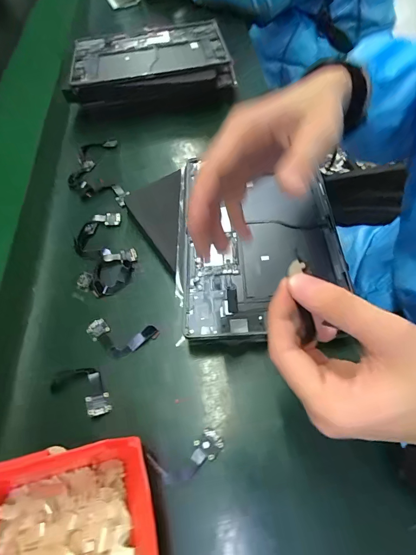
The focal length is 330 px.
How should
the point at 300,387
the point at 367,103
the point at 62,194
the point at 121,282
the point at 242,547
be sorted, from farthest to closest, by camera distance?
the point at 62,194 → the point at 121,282 → the point at 367,103 → the point at 242,547 → the point at 300,387

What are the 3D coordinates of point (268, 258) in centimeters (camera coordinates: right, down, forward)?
(6.6, -2.1, 35.7)

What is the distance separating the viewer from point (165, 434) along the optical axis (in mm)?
291

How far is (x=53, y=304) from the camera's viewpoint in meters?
0.37

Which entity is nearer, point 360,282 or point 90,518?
point 90,518

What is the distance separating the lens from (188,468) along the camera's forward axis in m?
0.28

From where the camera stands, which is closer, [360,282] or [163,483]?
[163,483]

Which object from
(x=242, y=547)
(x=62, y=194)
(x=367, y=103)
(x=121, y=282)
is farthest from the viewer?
(x=62, y=194)

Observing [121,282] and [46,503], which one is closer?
[46,503]

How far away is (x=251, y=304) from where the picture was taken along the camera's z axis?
32.6 cm

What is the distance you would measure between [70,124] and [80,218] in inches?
7.75

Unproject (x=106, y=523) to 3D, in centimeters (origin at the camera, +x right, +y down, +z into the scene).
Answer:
(-7.7, 18.7, 25.0)

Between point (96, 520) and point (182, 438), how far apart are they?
0.09m

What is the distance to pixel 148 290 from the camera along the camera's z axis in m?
0.37

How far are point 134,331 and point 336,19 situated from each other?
2.766ft

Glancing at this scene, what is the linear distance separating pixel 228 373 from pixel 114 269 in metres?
0.18

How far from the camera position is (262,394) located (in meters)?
0.31

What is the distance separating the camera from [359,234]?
0.56 metres

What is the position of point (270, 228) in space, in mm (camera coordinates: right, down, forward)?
(72, -56, 376)

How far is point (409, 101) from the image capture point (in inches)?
10.93

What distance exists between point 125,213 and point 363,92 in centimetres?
29.9

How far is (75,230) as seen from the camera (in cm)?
43.7
